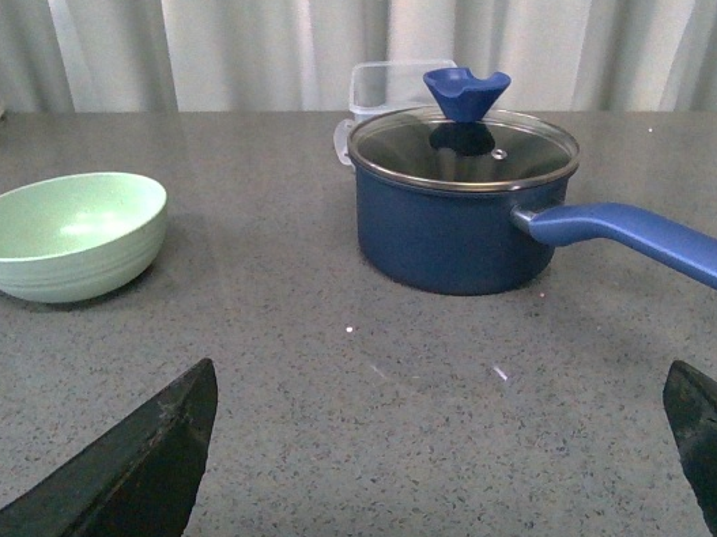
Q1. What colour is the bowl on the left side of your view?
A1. Pale green

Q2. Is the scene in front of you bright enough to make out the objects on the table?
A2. Yes, the scene is well lit and the objects on the table are easy to make out.

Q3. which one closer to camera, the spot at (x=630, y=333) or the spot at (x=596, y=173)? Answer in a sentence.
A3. The closer one is the spot at (x=630, y=333).

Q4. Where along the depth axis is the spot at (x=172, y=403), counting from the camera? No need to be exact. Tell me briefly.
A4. Approximately 0.09m.

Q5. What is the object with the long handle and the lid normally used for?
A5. It is normally used for cooking food on a stove.

